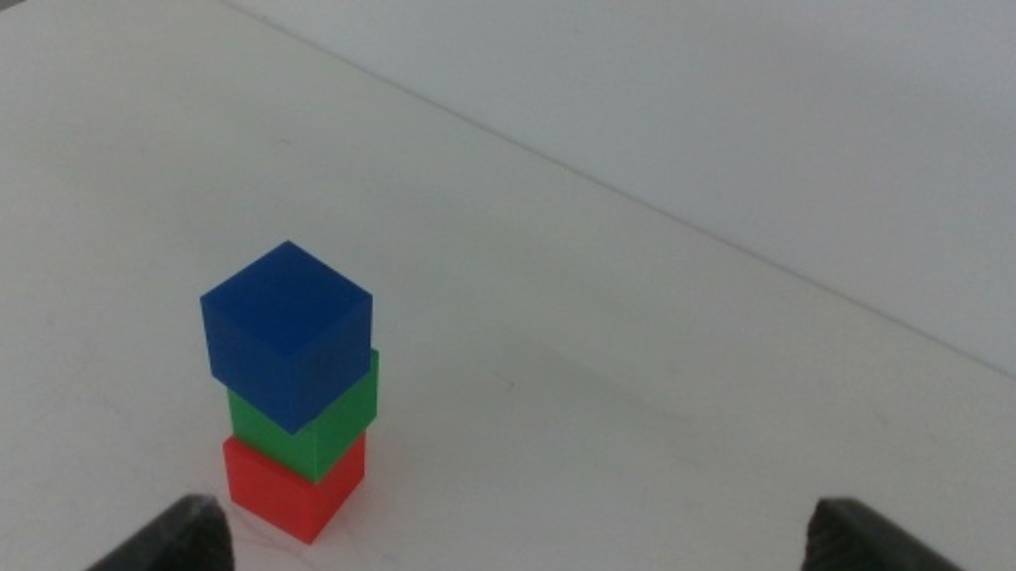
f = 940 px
### Measure the width of the blue cube at (290, 309) from the image.
7.2 centimetres.

### Tell me the distance from the camera to the green cube at (309, 451).
43.5 centimetres.

